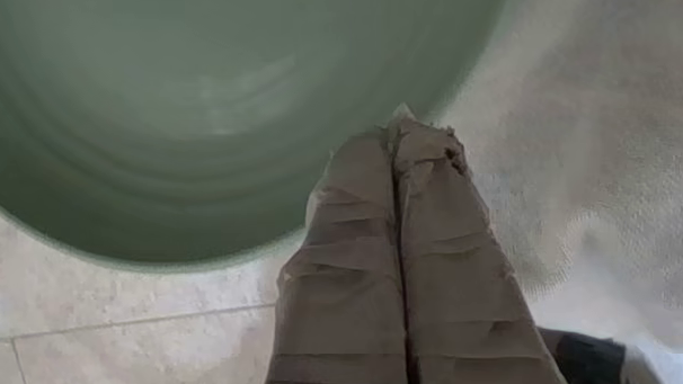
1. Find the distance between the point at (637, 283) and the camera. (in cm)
It's 17.3 cm away.
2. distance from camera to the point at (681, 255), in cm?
Depth: 16.3 cm.
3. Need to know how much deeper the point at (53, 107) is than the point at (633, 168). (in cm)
Approximately 4.8 cm.
